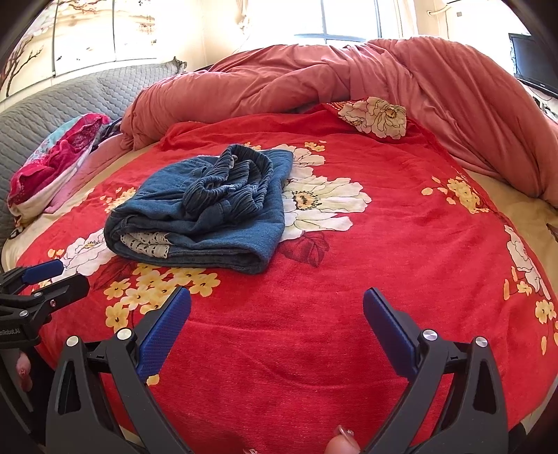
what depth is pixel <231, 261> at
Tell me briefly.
About 16.0 centimeters from the camera.
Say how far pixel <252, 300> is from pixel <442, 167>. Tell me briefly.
My estimate is 37.7 centimeters.
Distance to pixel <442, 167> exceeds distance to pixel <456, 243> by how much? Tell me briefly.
That's about 13.1 centimeters.
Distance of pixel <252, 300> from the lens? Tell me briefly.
About 13.8 centimeters.
